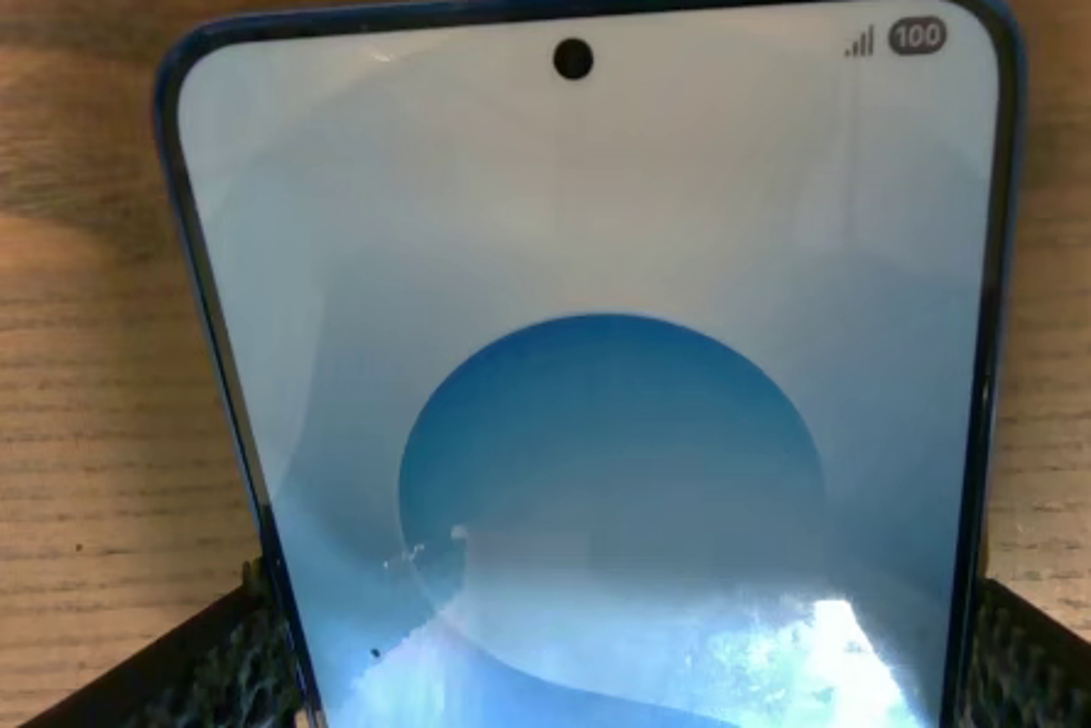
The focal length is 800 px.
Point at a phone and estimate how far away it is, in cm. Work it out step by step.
Pixel: (594, 221)
Endpoints: (221, 383), (996, 376)
Size in the image = √((996 − 221)² + (383 − 376)²) = 775 px
Physical size ≈ 7.7 cm
Distance = focal length × physical size / size in the image = 800 × 7.7 / 775 = 7.9 cm
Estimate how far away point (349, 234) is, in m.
0.07
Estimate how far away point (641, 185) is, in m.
0.07
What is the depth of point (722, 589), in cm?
8.5
